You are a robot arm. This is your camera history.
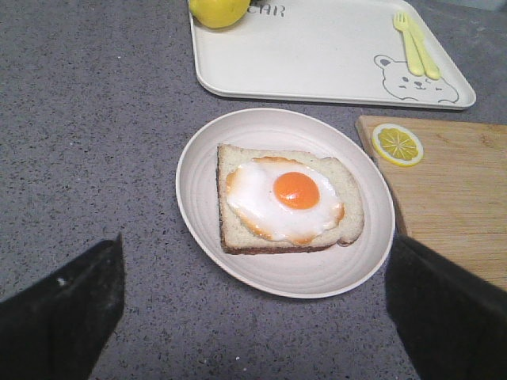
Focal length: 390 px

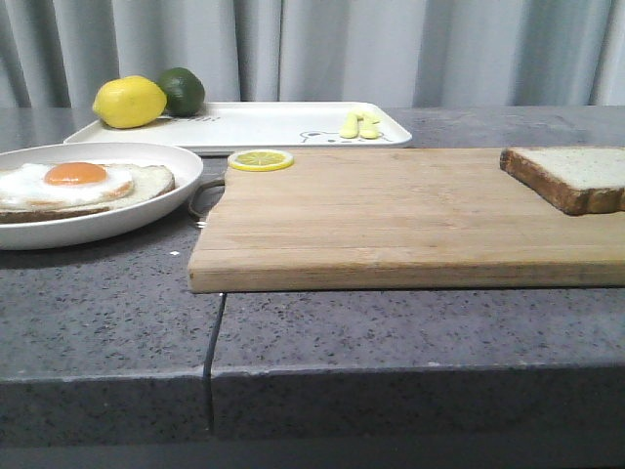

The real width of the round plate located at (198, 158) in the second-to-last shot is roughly 7.8 in.
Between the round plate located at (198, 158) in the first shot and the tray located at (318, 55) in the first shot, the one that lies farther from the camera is the tray.
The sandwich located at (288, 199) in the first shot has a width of 5.3 in.
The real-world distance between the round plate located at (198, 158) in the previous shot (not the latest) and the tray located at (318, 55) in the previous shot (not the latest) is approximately 10.2 in.
